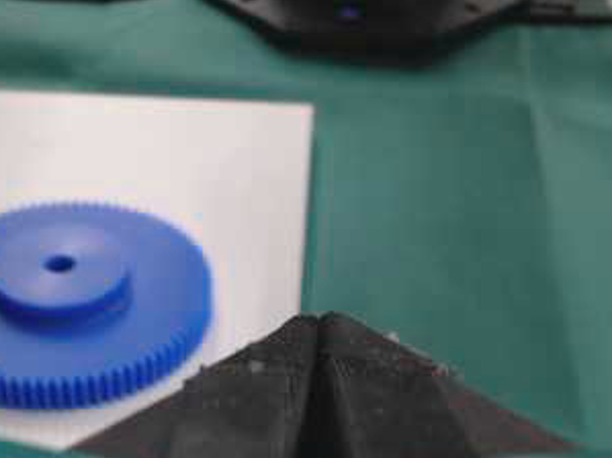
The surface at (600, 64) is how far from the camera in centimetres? ~70.7cm
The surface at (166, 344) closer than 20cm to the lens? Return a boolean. false
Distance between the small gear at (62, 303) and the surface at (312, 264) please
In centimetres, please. ~11.6cm
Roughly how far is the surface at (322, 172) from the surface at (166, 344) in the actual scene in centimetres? ~16.0cm
